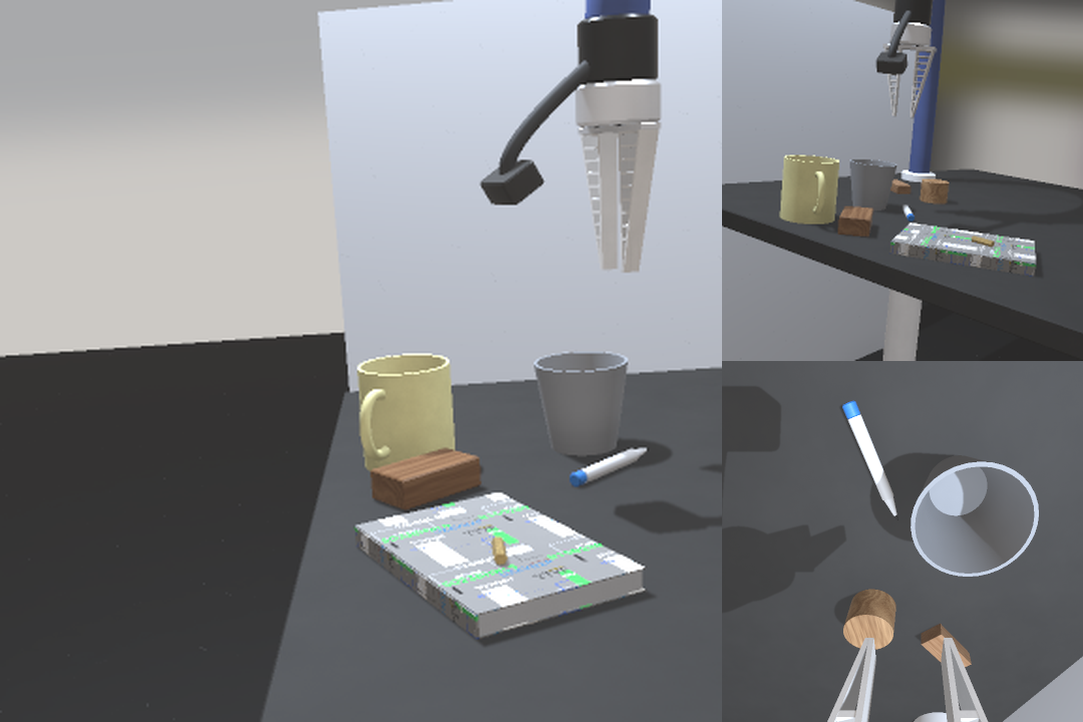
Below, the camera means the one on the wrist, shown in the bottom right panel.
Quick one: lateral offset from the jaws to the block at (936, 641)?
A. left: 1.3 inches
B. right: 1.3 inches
B
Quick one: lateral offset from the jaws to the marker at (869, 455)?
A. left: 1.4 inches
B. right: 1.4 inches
A
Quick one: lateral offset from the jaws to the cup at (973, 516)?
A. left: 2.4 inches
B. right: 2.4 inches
B
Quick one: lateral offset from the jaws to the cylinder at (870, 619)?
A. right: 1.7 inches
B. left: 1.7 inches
B
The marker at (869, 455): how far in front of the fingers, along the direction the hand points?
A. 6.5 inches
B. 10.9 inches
A
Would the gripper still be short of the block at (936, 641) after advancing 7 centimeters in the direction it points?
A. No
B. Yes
B
